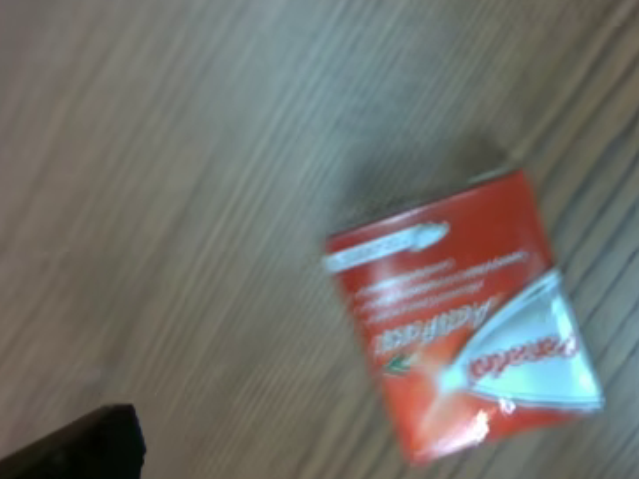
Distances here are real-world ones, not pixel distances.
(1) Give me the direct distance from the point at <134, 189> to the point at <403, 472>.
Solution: 0.160 metres
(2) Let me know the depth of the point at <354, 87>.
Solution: 0.208 metres
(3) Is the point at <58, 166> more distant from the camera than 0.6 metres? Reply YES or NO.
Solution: NO
